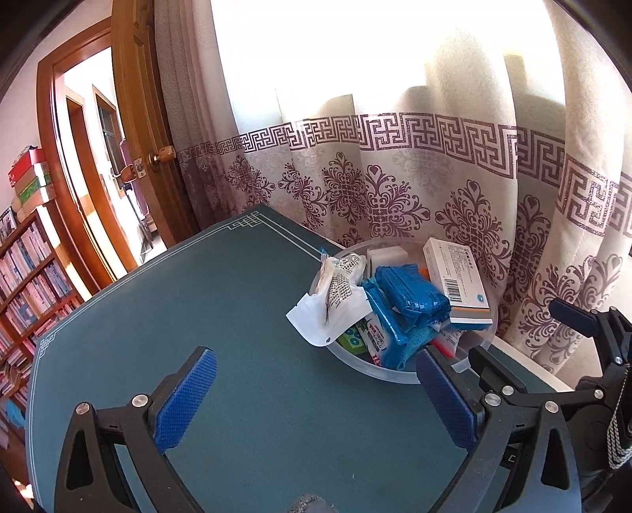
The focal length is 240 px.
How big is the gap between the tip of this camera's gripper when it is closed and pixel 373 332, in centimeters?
10.0

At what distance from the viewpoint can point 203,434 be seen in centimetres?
18.8

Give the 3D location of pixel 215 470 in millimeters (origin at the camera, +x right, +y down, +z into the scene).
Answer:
(-96, 180, 159)

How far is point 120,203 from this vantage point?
1936mm

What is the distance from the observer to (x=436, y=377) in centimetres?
8.6

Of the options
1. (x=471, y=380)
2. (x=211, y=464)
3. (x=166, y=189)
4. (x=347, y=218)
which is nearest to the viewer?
(x=211, y=464)

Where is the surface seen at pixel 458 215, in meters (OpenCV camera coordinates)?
(0.174, -0.078, 0.260)

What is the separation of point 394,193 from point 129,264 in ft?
8.025

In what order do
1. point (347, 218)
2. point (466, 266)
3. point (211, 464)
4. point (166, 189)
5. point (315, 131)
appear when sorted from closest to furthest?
point (211, 464) → point (466, 266) → point (315, 131) → point (347, 218) → point (166, 189)

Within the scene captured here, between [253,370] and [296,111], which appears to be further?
[296,111]

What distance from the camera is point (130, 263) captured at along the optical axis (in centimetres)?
186.6

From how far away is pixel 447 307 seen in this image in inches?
7.73

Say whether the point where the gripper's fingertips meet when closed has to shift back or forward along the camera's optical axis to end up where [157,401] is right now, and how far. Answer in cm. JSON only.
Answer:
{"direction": "back", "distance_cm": 6.7}

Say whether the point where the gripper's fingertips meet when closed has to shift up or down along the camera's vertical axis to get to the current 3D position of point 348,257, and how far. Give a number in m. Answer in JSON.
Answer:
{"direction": "up", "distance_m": 0.058}

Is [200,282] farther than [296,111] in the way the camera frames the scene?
Yes

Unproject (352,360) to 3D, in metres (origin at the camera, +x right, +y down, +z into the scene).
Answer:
(0.030, 0.073, 0.205)

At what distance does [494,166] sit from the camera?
15.7 cm

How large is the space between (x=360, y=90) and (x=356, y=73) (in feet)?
0.083

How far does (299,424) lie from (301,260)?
0.252 m

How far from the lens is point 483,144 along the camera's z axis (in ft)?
0.514

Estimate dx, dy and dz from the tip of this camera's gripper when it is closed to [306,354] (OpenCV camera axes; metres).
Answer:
(-0.012, 0.049, 0.125)

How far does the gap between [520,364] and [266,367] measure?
0.290 m

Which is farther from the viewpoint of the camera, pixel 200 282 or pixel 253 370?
pixel 200 282

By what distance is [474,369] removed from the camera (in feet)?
0.408

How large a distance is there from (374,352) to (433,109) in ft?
0.891

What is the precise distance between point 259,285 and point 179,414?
0.953 feet

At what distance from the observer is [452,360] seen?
0.220m
